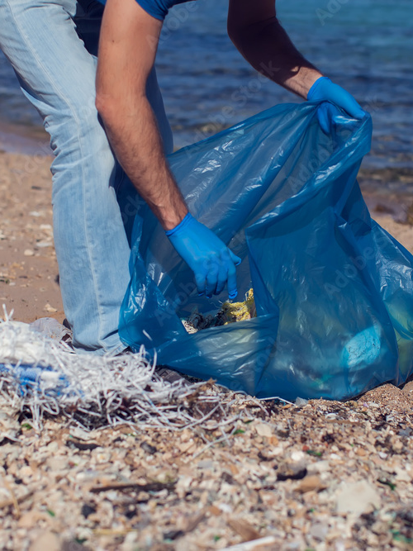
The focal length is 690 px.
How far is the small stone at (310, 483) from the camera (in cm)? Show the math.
Endpoints: (294, 489), (326, 485)
Actual size ≈ 7.4 cm
Apparent size = √((326 − 294)² + (489 − 485)²) = 32 px
Distance = focal length × actual size ÷ apparent size = 690 × 7.4 ÷ 32 = 159.6 cm
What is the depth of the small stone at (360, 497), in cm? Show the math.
Endpoints: (335, 500), (380, 500)
Actual size ≈ 10.3 cm
Apparent size = 380 − 335 = 45 px
Distance = focal length × actual size ÷ apparent size = 690 × 10.3 ÷ 45 = 157.9 cm
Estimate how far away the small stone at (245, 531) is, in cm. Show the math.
Endpoints: (227, 521), (260, 537)
Actual size ≈ 7.6 cm
Apparent size = √((260 − 227)² + (537 − 521)²) = 37 px
Distance = focal length × actual size ÷ apparent size = 690 × 7.6 ÷ 37 = 141.7 cm
